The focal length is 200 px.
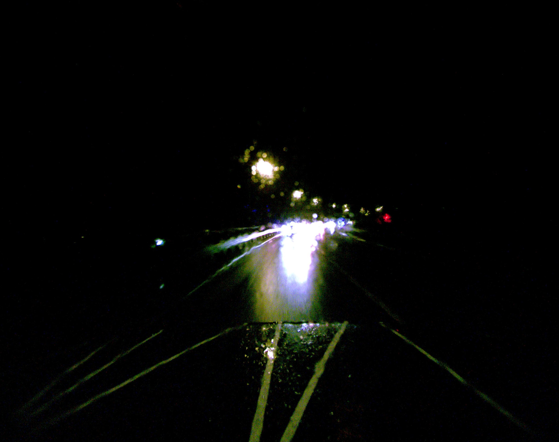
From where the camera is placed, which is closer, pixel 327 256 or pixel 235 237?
pixel 327 256

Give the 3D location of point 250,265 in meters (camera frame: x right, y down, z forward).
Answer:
(-1.20, 1.65, 7.72)

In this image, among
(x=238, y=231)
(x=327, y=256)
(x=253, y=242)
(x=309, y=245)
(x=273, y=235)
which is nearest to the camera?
(x=327, y=256)

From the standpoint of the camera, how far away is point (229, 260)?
335 inches

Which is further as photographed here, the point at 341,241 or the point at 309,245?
the point at 341,241

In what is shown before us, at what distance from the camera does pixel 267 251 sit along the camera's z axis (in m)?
11.4

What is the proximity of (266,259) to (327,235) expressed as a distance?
14115 millimetres

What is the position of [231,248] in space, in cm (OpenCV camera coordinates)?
(-230, 118, 911)

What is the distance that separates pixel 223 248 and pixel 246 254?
1.81m

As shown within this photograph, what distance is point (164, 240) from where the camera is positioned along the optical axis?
791 cm

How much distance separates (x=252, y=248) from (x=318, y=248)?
161 inches

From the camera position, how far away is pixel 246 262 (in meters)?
8.21

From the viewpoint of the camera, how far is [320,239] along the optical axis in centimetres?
1796

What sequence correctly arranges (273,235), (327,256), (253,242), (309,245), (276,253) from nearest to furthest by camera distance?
(327,256) < (276,253) < (309,245) < (253,242) < (273,235)

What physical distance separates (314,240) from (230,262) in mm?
10119

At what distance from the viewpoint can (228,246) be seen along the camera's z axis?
8.82m

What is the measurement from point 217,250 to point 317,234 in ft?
57.8

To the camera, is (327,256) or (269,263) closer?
(269,263)

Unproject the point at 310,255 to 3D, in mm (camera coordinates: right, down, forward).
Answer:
(1462, 1600, 9694)

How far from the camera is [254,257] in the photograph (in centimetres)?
943

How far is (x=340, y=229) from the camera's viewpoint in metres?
32.1

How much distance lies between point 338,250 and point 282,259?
3937 mm

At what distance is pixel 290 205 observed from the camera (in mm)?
51728
